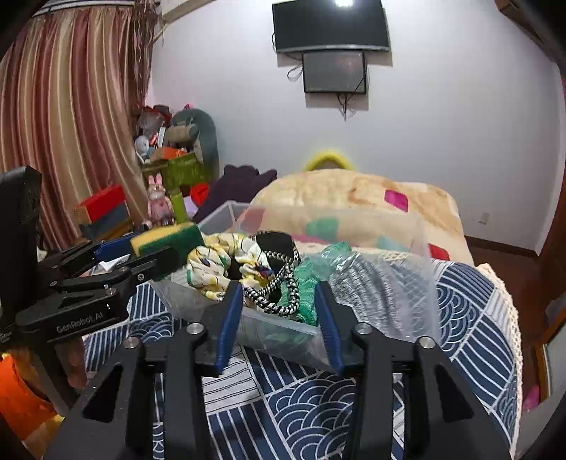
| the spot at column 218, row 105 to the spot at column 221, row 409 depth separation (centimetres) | 133.5 |
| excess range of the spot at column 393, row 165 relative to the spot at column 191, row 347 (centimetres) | 119.7 |
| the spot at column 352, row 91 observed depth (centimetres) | 105.7 |
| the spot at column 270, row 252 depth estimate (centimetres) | 22.7 |
